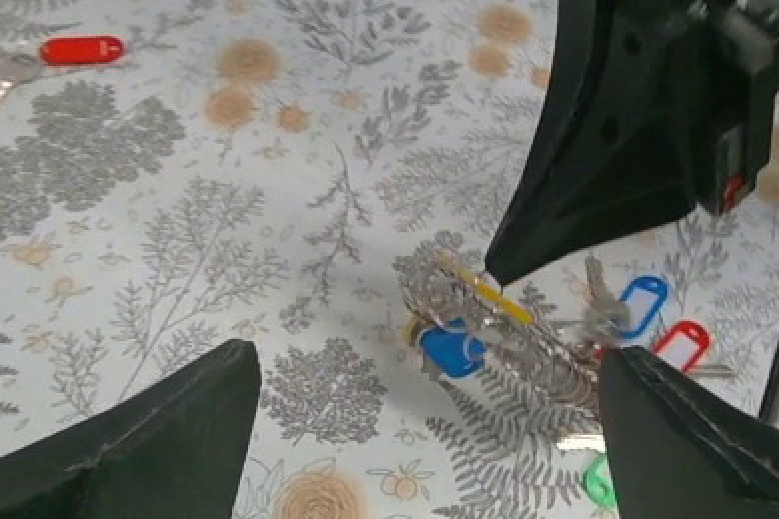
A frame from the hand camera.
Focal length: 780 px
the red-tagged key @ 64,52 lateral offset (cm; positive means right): -23
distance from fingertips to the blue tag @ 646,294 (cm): 32
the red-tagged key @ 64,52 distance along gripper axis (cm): 32
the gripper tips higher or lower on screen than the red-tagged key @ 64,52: lower
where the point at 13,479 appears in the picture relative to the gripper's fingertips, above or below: below
